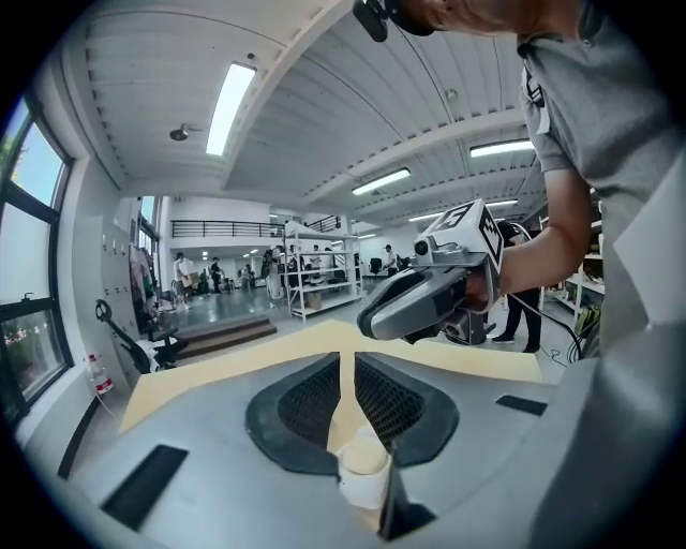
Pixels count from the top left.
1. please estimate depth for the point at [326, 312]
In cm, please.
361.0 centimetres.
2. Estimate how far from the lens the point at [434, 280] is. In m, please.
0.141 metres.
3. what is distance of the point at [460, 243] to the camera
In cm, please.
15.4 centimetres.
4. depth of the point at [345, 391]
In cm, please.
40.7 centimetres.
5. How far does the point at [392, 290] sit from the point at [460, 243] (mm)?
93 millimetres.
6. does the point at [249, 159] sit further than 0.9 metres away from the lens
Yes.
